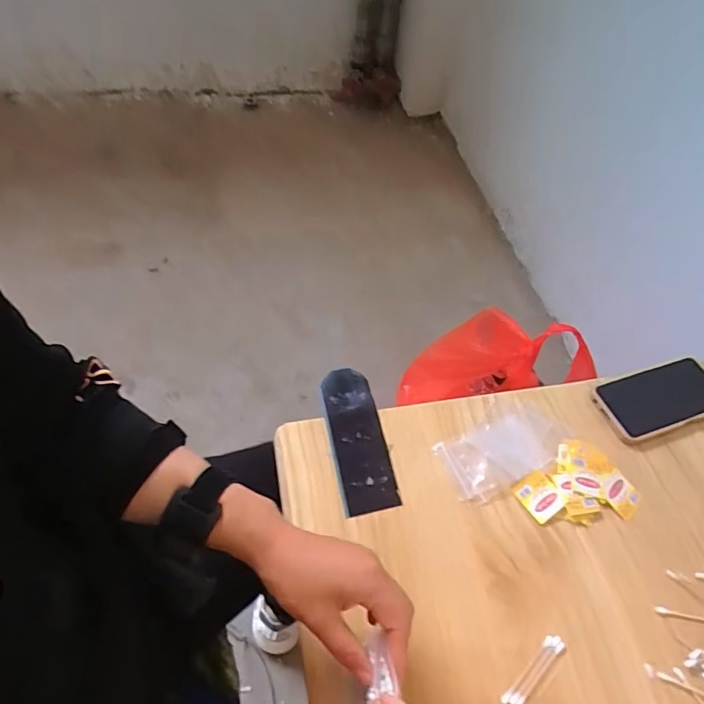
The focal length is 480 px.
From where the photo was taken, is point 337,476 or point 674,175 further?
point 674,175

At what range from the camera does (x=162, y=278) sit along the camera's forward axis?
1410 millimetres

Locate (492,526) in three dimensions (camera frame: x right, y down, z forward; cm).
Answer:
(14.1, 17.6, 48.2)

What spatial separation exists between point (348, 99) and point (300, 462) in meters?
2.019

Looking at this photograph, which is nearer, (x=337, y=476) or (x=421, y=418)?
(x=337, y=476)

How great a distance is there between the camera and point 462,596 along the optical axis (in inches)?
17.38

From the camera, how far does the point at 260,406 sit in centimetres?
113.8

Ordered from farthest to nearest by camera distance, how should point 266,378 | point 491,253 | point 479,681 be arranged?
point 491,253 > point 266,378 > point 479,681

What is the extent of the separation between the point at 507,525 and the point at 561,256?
1157 millimetres

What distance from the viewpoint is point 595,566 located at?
471mm

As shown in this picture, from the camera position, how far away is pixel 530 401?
57.6 centimetres

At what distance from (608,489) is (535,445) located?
86mm

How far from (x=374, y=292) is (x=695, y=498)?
4.461 ft

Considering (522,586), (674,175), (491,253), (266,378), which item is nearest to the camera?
(522,586)

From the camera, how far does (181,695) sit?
1.464 ft

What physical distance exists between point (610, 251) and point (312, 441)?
1294mm

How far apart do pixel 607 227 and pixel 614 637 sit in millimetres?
1288

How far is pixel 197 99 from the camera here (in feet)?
6.596

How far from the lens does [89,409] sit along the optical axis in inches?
13.31

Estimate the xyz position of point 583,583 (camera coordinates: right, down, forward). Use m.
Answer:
(0.221, 0.221, 0.458)

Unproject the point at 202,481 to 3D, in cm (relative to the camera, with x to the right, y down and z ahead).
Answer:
(-10.6, 9.2, 34.2)

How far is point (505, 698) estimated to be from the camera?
399 mm

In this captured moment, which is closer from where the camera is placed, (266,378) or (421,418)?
(421,418)
